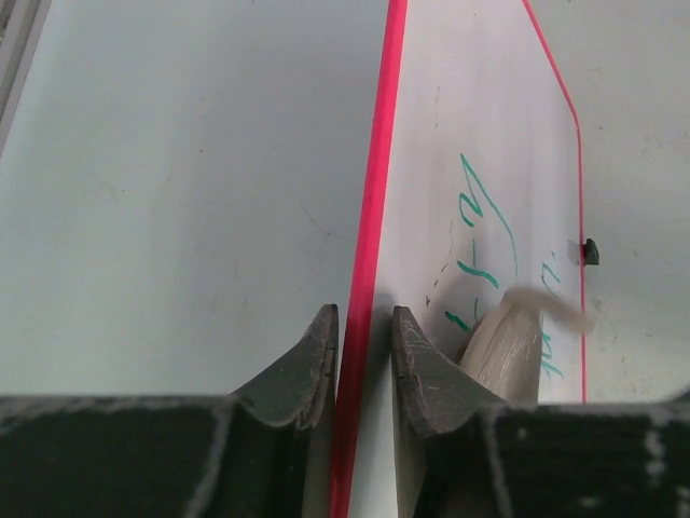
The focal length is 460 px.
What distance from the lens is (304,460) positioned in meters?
0.057

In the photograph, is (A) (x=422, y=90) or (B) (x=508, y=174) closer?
(A) (x=422, y=90)

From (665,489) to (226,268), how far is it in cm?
35.1

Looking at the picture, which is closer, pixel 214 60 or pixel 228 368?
pixel 228 368

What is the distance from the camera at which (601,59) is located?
488 millimetres

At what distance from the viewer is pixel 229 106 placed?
402mm

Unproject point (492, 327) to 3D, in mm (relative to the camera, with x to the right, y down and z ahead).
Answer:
(56, 26, 171)

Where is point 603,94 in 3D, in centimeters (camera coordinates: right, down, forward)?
(27.5, -17.5, 47.4)

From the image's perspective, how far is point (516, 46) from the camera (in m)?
0.291

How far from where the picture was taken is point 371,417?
0.126 meters

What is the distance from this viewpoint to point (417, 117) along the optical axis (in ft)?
0.574

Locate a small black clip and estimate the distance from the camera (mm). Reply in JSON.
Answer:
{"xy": [590, 251], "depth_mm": 404}

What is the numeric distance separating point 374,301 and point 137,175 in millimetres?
300

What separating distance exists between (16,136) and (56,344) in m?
0.167

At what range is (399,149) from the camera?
6.37 inches

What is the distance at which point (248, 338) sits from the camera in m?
0.349

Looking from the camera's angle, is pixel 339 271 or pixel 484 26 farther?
pixel 339 271

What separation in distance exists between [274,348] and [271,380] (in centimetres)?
26.9
